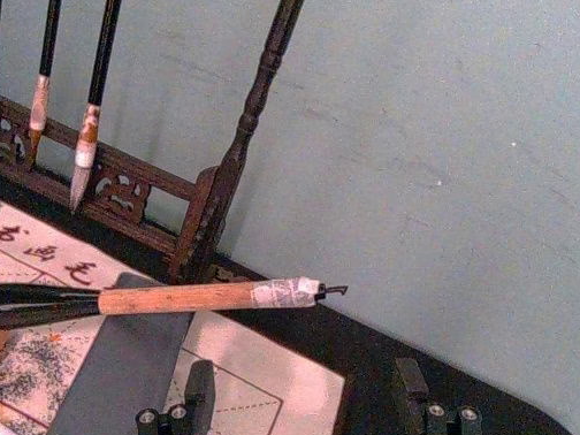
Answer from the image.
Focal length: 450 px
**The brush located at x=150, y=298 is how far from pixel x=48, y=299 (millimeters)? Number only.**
61

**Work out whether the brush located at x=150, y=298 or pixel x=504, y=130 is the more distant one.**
pixel x=504, y=130

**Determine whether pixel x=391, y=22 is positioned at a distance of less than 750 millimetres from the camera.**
Yes.

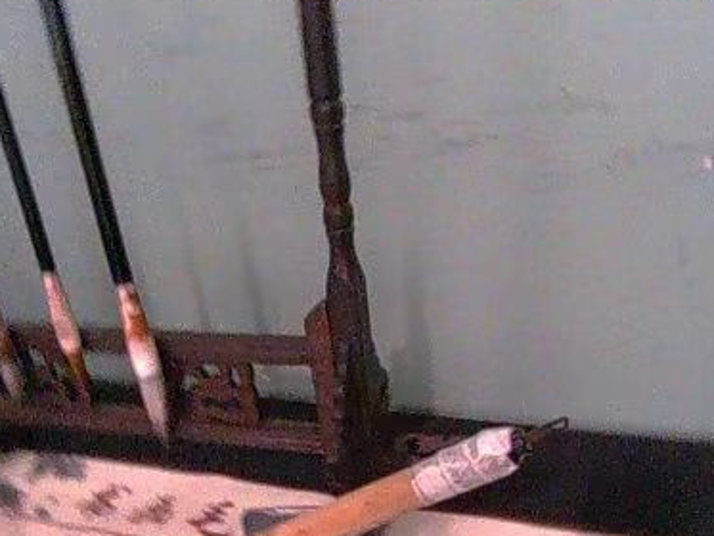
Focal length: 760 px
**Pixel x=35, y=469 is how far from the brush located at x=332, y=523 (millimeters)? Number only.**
283

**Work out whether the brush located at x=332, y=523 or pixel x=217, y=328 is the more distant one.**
pixel x=217, y=328

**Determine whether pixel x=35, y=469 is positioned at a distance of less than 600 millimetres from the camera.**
Yes.

